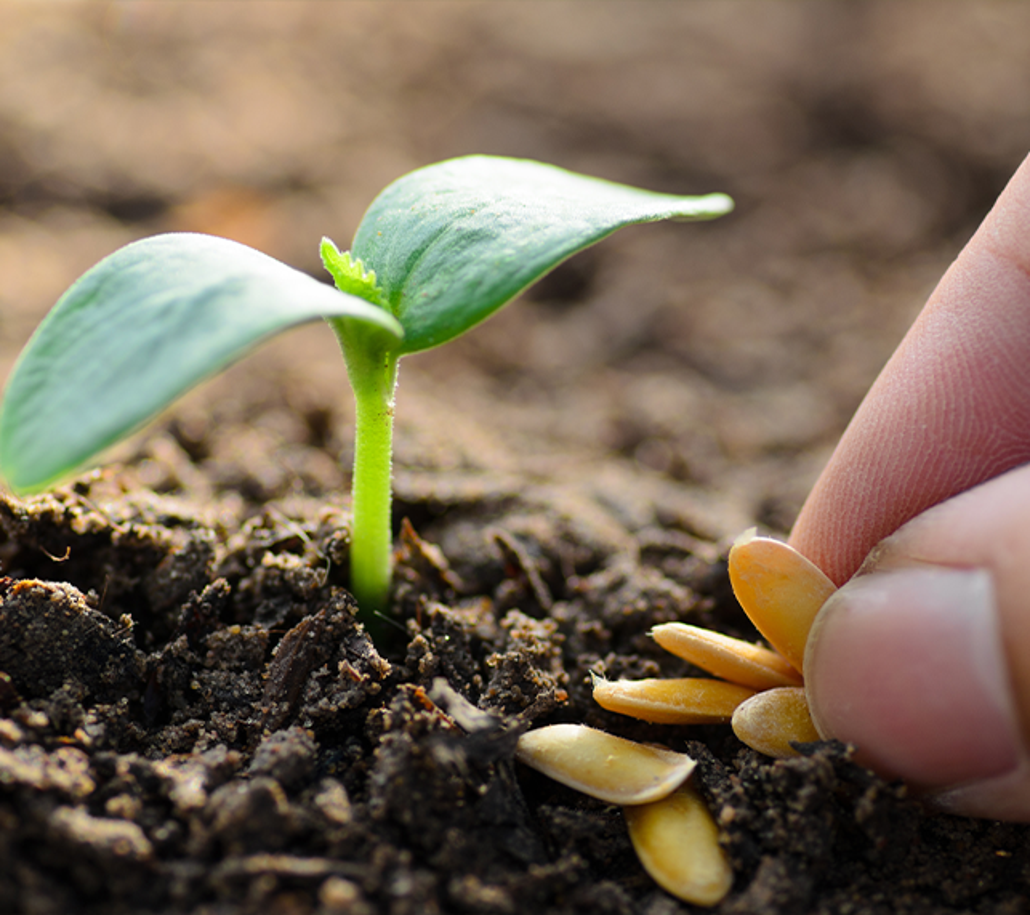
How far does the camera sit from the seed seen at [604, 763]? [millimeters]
80 mm
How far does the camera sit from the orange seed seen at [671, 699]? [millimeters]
86 mm
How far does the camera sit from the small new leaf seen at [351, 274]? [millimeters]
81 mm
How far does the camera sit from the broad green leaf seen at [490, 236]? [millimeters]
78 mm
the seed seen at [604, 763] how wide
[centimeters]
0.5 cm
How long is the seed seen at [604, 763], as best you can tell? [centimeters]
1.2 cm
